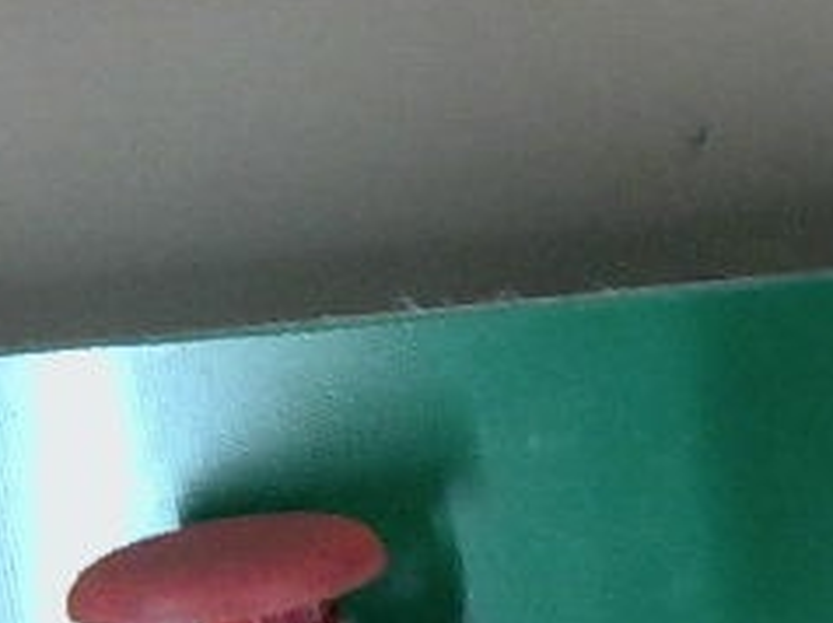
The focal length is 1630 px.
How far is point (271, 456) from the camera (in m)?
0.224
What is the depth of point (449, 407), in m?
0.222
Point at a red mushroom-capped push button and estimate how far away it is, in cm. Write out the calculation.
Location: (239, 589)
Endpoints: (72, 612), (383, 568)
Size in the image = sqrt((383 - 72)**2 + (612 - 568)**2) = 314 px
True size ~ 3.9 cm
Distance from the camera = focal length * true size / size in the image = 1630 * 3.9 / 314 = 20.2 cm
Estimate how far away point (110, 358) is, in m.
0.224
